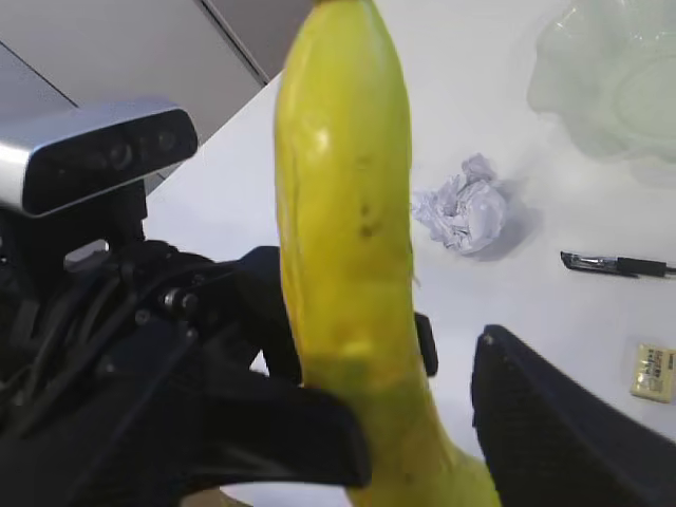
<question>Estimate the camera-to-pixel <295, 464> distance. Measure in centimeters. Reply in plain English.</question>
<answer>Measured from the camera, pixel <295, 464> is 12.2 centimetres away.</answer>
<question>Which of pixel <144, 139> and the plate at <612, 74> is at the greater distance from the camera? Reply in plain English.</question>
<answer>Between pixel <144, 139> and the plate at <612, 74>, the greater distance from the camera belongs to the plate at <612, 74>.</answer>
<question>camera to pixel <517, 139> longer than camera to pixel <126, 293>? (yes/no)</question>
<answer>Yes.</answer>
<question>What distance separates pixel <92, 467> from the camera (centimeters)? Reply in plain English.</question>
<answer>Pixel <92, 467> lies at roughly 6.9 centimetres from the camera.</answer>
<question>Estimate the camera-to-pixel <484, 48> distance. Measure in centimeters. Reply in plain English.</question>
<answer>The z-distance from the camera to pixel <484, 48> is 56.9 centimetres.</answer>
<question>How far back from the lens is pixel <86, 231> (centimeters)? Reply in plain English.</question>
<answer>Pixel <86, 231> is at a depth of 18.3 centimetres.</answer>
